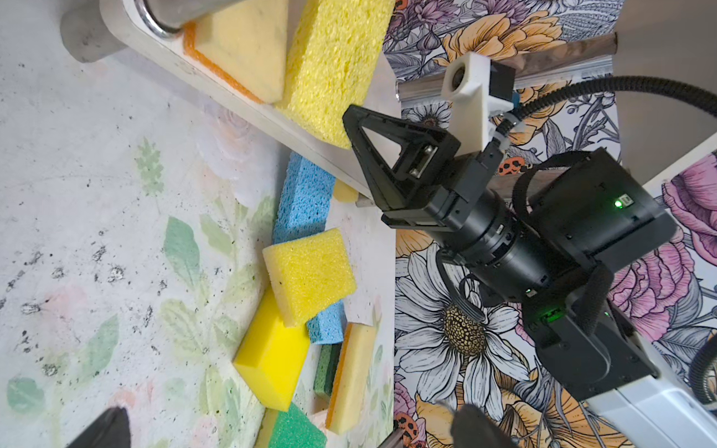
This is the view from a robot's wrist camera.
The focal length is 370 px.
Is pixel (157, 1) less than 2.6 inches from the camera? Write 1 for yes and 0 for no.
0
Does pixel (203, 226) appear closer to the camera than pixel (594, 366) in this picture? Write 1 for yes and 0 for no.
1
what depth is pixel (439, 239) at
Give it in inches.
12.6 inches.
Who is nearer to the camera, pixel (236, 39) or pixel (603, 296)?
Pixel (236, 39).
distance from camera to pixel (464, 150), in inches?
12.5 inches.
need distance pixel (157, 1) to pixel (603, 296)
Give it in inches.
13.1 inches.
